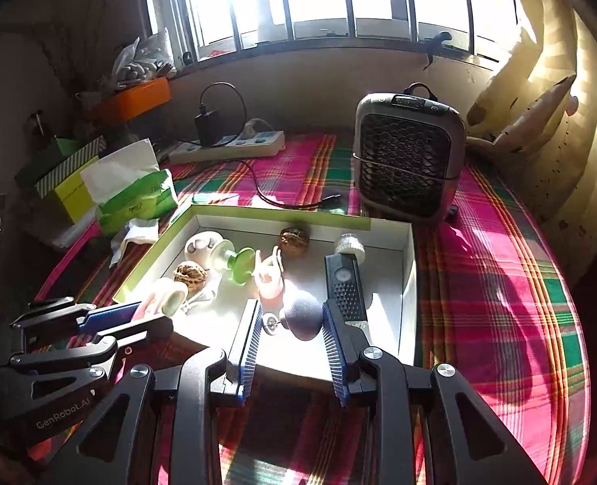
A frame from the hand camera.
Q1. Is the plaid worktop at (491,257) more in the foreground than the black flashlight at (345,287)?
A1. No

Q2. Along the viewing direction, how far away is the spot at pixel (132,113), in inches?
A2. In camera coordinates, the spot at pixel (132,113) has a depth of 17.0 in.

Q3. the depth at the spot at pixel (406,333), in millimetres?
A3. From the lens, the spot at pixel (406,333) is about 152 mm away.

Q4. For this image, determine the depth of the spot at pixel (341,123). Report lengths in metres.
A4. The spot at pixel (341,123) appears at a camera distance of 0.511 m.

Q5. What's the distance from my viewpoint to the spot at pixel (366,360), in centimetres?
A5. The distance between the lens and the spot at pixel (366,360) is 7.4 cm.

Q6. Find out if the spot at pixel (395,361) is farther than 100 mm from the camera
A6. No

